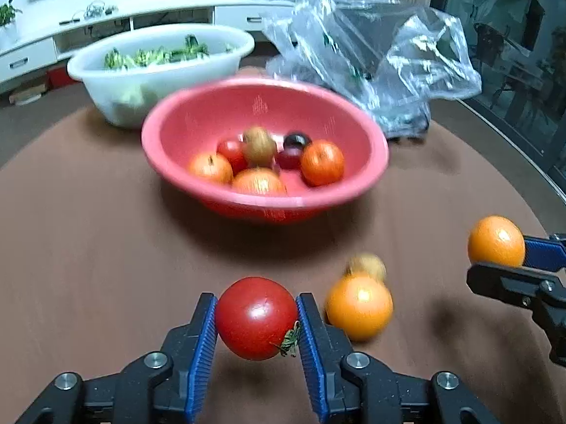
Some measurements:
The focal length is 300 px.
the red tomato @ (255, 311) breadth: 0.030 m
3D dist the orange @ (495, 238) to the red tomato @ (255, 311): 0.129 m
the red tomato @ (255, 311) camera range: 0.103 m
the pink bowl @ (187, 125) distance from lens: 0.265 m
